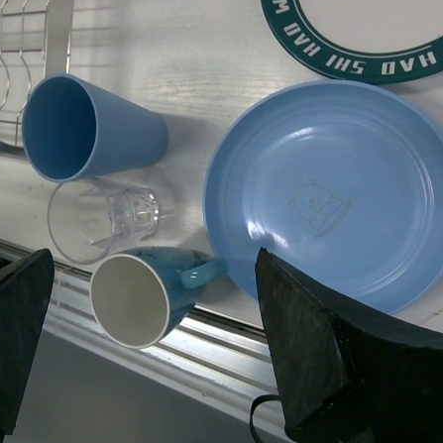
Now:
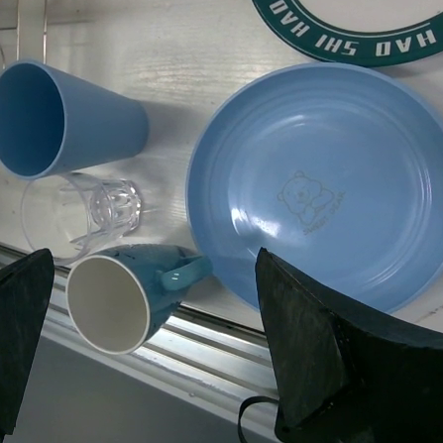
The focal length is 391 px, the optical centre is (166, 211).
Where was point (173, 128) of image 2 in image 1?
[192, 139]
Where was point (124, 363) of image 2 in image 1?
[138, 363]
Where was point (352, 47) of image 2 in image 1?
[359, 66]
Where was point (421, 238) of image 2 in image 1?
[425, 242]
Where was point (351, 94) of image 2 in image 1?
[358, 109]
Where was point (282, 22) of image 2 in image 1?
[296, 43]
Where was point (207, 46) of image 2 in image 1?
[225, 63]
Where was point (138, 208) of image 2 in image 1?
[156, 214]
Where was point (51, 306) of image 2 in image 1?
[66, 308]
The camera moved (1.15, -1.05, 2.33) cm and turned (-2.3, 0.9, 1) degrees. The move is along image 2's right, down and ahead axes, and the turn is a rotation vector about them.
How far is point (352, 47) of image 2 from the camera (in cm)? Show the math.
Same point in image 1: (359, 66)
Lens distortion: small
Corrected for the turn = (359, 66) rotated by (2.3, -0.9, -1) degrees = (352, 46)
Disparity in y = 46 - 47 = -1 px, too small to triangulate
Depth ≈ 27.5 cm
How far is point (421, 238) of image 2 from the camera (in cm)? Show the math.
Same point in image 1: (425, 242)
Lens distortion: small
Corrected for the turn = (425, 242) rotated by (2.3, -0.9, -1) degrees = (416, 222)
Disparity in y = 222 - 238 = -16 px
Pixels from centre = 222 - 211 = 11 px
Depth = (focal length · move down - pixels from centre · move ahead) / disparity = (391 · (-1.05) - 11 · 2.33) / (-16) = (-410.55 - 25.63) / (-16) = -436.18 / (-16) = 27.3 cm
